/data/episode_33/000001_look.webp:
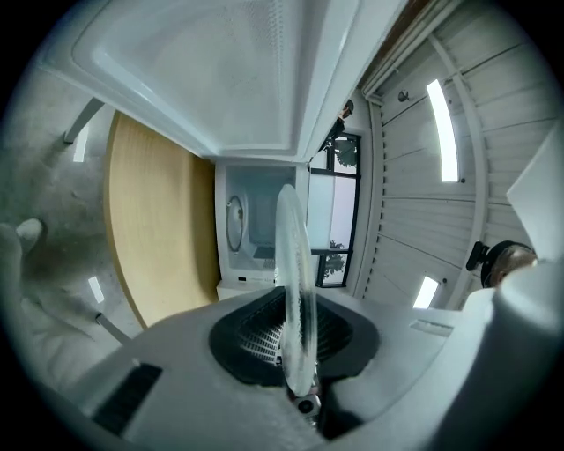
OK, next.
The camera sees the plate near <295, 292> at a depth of 0.097 meters.
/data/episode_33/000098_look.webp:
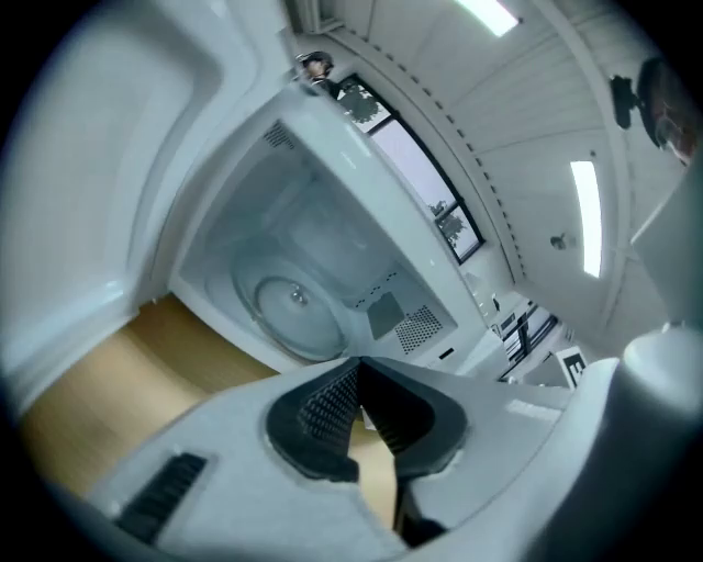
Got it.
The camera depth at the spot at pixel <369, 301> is 0.387 meters.
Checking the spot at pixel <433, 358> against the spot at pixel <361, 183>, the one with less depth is the spot at pixel <361, 183>.
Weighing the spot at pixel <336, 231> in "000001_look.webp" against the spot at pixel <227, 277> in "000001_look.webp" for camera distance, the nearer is the spot at pixel <227, 277> in "000001_look.webp".
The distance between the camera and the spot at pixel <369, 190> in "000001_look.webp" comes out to 2.377 meters.
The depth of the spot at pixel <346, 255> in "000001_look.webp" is 2.900 meters.
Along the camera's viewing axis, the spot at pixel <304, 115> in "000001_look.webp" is 0.126 meters out.
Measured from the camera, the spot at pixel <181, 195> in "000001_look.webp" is 0.216 meters away.
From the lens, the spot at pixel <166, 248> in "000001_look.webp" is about 0.184 meters away.
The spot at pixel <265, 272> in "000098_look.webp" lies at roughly 0.261 meters from the camera.
